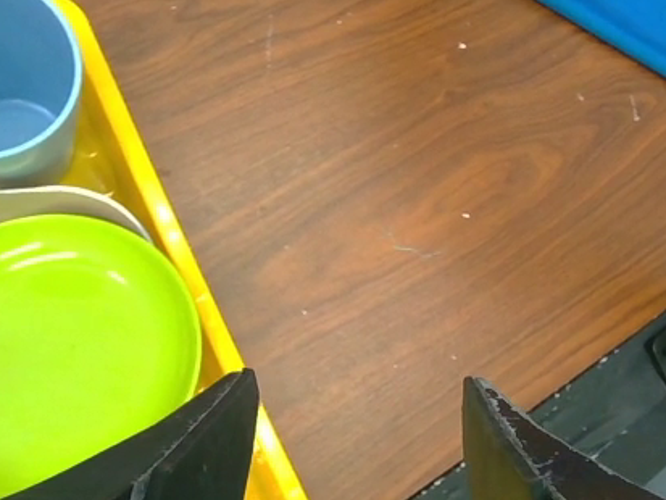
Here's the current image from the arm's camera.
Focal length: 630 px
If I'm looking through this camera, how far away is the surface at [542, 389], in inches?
19.4 in

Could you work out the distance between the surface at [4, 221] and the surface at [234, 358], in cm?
14.0 cm

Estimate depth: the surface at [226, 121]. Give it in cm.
44.7 cm

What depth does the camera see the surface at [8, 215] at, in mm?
343 mm

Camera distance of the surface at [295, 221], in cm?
45.1 cm

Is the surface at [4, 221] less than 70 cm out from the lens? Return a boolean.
True

